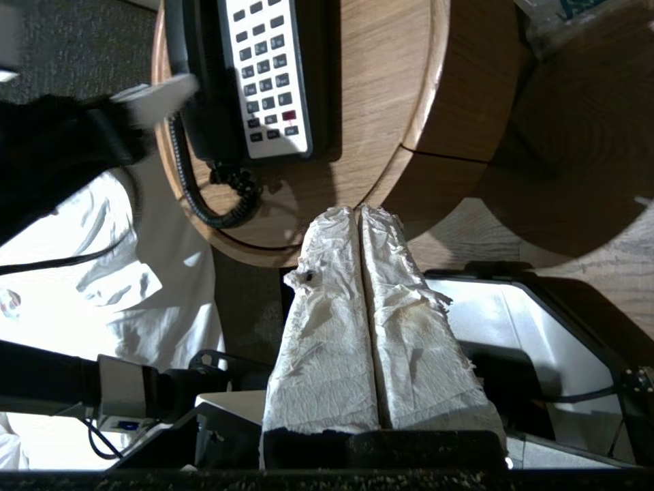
From the viewpoint, the surface at column 585, row 152 is farther than the surface at column 377, row 236 by approximately 26.0 inches.
Seen from the camera, the surface at column 13, row 451 lies at a depth of 43.7 inches.
From the viewpoint of this photo, the surface at column 179, row 372 is 28.1 inches away.
The surface at column 179, row 372 and the surface at column 254, row 317 sit about 13.8 inches from each other.
The distance between the lens and the surface at column 586, row 337 is 22.8 inches.
The vector from the surface at column 377, row 236 to the surface at column 586, row 337 has a length of 23.2 inches.
In camera coordinates, the surface at column 254, row 317 has a depth of 41.6 inches.
From the viewpoint of this photo, the surface at column 223, row 329 is 38.8 inches away.
